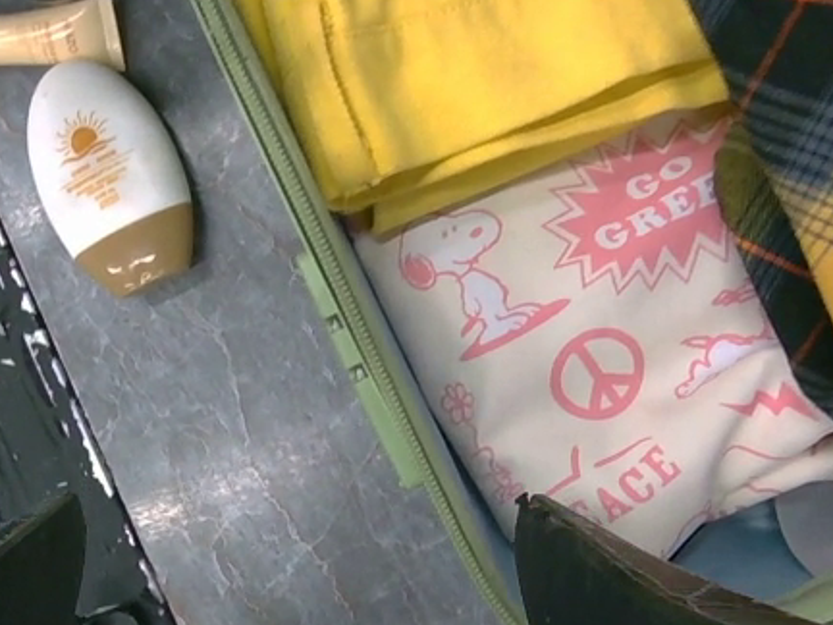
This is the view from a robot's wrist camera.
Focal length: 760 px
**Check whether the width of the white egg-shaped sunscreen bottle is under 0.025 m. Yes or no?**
No

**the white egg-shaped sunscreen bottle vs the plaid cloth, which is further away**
The white egg-shaped sunscreen bottle

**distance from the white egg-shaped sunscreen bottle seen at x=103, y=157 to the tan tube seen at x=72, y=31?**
0.056 m

